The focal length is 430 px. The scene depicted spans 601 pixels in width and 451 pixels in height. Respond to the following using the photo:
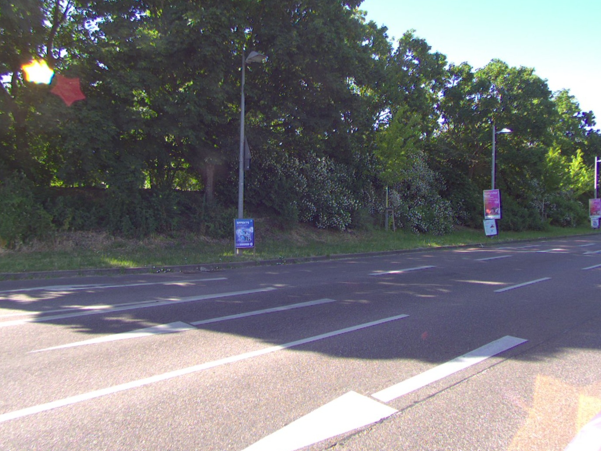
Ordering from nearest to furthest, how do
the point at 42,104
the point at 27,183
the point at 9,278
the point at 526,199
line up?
the point at 9,278
the point at 42,104
the point at 27,183
the point at 526,199

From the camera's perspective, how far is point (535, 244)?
915 inches

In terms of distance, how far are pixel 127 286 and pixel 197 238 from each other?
21.9 ft

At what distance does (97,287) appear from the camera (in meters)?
8.31

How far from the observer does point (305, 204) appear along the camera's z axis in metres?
20.2

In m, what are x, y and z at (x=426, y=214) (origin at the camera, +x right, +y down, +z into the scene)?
(6.69, -0.61, 24.40)

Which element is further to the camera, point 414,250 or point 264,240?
point 414,250

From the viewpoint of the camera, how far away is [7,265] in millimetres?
9457

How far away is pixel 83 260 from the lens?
1074 cm

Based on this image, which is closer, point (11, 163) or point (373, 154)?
point (11, 163)

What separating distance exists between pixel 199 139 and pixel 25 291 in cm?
806

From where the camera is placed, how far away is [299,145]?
18.7 m

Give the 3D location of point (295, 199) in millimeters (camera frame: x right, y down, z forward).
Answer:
(-274, -1188, 20330)

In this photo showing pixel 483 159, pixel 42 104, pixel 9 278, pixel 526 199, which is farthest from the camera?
pixel 526 199

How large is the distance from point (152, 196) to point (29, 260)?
617 cm

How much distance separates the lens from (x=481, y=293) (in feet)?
28.8

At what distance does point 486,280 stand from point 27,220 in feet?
40.0

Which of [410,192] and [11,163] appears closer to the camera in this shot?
[11,163]

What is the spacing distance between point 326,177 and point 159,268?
37.8 ft

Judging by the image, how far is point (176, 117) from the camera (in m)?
13.6

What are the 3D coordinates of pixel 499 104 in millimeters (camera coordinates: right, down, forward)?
(13233, -7840, 30775)

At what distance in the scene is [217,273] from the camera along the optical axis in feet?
35.4

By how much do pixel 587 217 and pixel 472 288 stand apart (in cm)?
4217
